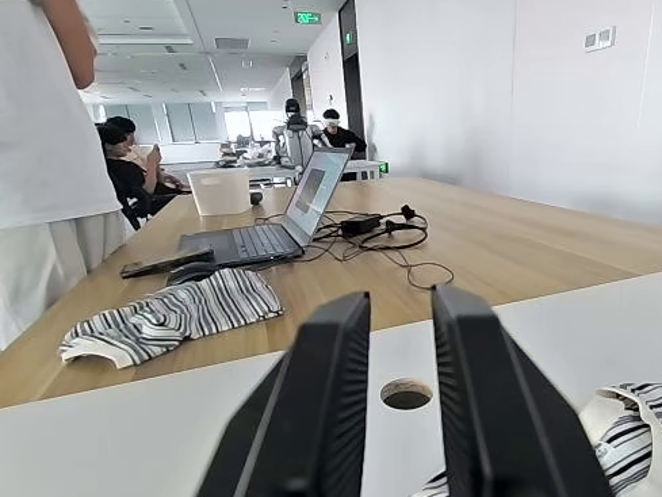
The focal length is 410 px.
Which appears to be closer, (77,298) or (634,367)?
(634,367)

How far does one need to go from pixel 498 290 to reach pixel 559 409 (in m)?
0.547

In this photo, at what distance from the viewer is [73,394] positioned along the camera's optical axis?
41.2 cm

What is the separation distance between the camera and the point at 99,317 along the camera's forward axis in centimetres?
51.7

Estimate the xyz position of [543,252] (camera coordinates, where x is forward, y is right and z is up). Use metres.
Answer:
(0.749, 0.406, -0.007)

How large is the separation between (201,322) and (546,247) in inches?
26.41

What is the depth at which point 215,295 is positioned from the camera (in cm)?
57.2

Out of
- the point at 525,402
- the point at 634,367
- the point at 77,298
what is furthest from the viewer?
the point at 77,298

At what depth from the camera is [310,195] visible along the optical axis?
0.969 metres

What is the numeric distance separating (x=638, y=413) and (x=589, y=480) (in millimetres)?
291

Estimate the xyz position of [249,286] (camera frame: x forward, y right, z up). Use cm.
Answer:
(59.6, -11.4, -5.5)

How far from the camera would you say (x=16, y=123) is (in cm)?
79.2

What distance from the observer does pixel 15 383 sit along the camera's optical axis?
464mm

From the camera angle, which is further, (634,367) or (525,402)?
(634,367)

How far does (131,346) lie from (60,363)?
94 millimetres

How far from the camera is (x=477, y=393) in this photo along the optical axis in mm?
58

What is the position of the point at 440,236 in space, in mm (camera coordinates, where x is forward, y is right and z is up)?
(949, 260, 29)

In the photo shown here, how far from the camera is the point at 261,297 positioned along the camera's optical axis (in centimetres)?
57.3

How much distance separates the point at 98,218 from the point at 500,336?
1.004m

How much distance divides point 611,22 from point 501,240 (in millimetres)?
974

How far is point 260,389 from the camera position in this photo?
6.7 centimetres

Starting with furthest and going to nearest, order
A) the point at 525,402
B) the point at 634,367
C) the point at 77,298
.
the point at 77,298 → the point at 634,367 → the point at 525,402
